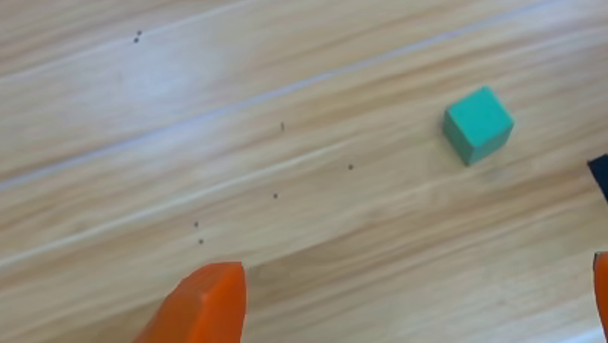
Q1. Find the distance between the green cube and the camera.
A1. 0.462 metres

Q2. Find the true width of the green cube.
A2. 0.052 metres

